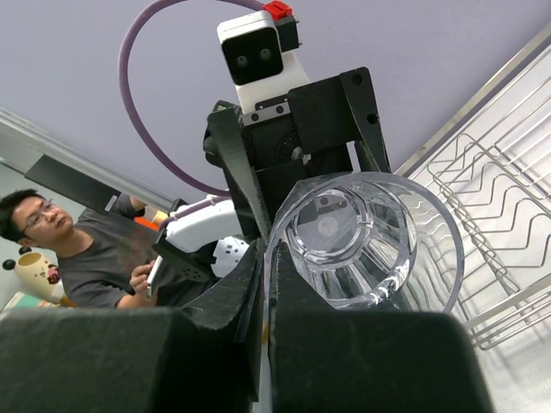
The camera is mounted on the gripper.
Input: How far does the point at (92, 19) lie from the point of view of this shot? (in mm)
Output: About 605mm.
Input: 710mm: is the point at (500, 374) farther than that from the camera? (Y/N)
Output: N.
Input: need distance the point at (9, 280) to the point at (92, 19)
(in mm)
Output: About 2325mm.
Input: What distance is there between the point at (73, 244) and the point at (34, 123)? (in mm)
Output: About 764mm.
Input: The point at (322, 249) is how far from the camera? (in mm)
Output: About 186mm.
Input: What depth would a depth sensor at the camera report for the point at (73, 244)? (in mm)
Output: About 1340mm.
